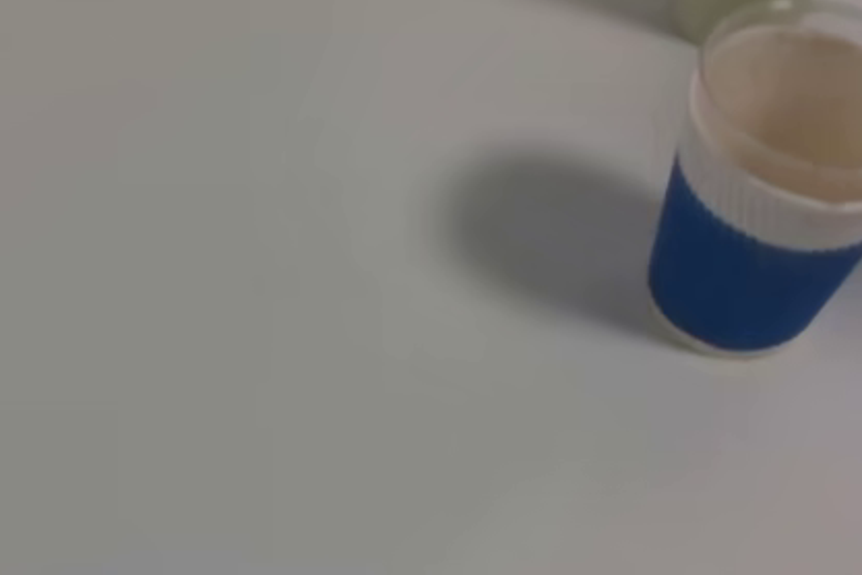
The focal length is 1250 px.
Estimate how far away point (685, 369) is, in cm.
41.1
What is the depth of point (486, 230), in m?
0.444
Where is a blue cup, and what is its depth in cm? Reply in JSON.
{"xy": [790, 180], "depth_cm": 33.7}
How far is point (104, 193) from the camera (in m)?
0.454
